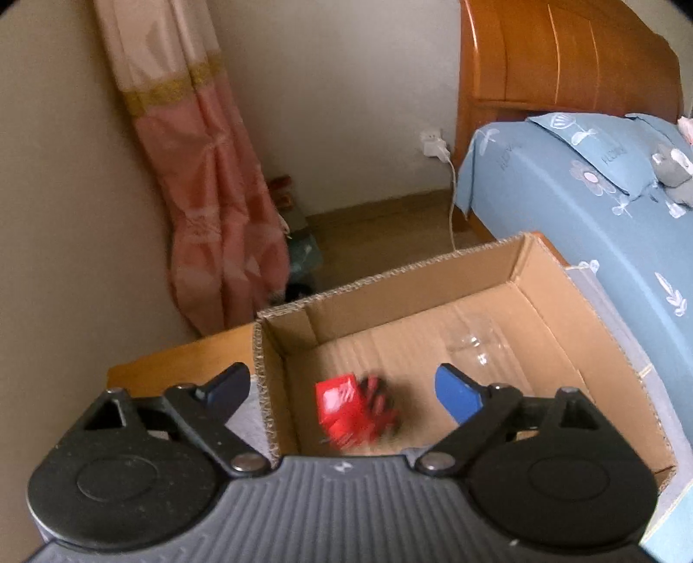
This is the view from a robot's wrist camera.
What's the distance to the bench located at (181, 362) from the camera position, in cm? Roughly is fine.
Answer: Depth: 29 cm.
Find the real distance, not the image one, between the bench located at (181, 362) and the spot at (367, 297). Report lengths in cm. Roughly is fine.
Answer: About 20 cm apart.
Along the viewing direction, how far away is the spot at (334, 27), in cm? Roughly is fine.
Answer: About 70 cm from the camera.
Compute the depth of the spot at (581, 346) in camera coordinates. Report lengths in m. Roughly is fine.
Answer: Depth: 0.22 m.
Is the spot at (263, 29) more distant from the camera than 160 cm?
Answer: no
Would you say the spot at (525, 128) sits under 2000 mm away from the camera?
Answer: yes
